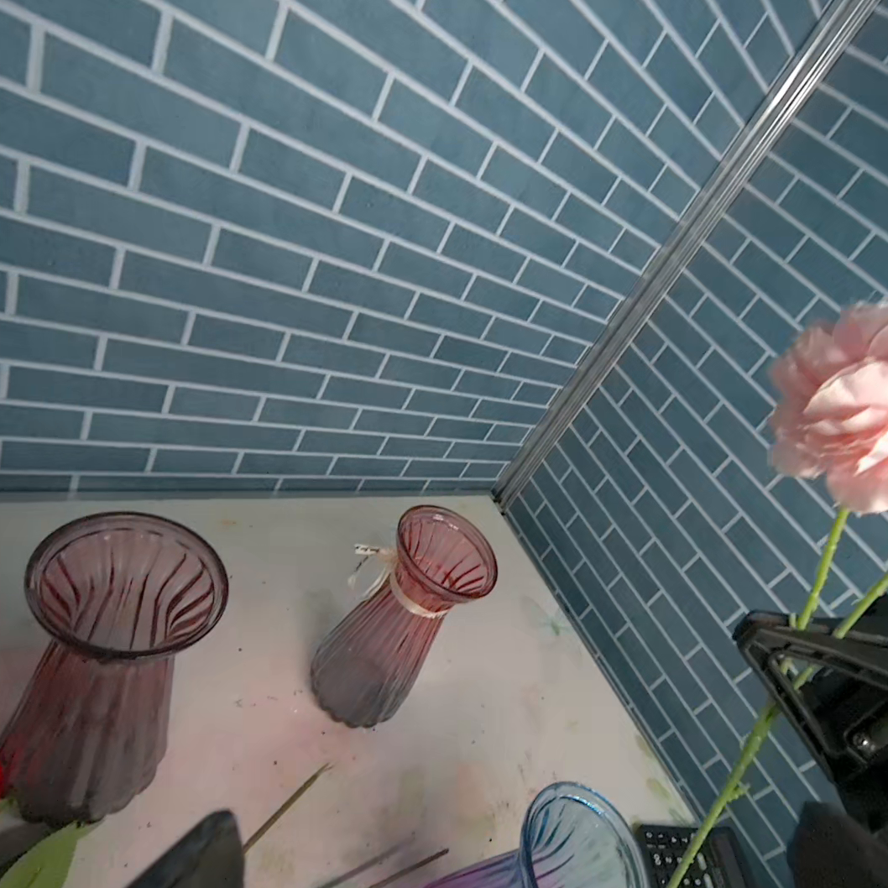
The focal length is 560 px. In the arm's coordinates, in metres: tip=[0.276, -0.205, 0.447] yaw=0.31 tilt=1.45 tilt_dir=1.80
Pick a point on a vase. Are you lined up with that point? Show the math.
Vase: at (127, 589)
Spot straight below the gripper: below the picture
Offset right in the picture ≈ -0.121 m
Offset up in the picture ≈ 0.220 m
Picture right, in the arm's axes = (cos(yaw), sin(yaw)) = (cos(0.31), sin(0.31)) = (0.952, 0.305)
Picture up, in the arm's axes = (-sin(yaw), cos(yaw)) = (-0.305, 0.952)
Move = offset right * picture right + offset up * picture up = -0.121 * (0.952, 0.305) + 0.220 * (-0.305, 0.952) = (-0.182, 0.173) m
Goal = tip + move = (0.276, -0.205) + (-0.182, 0.173) = (0.094, -0.032) m
Length of the move = sqrt((-0.182)^2 + 0.173^2) = 0.251 m
Lined up (within 0.02 m)? 0.251 >= 0.02, so no
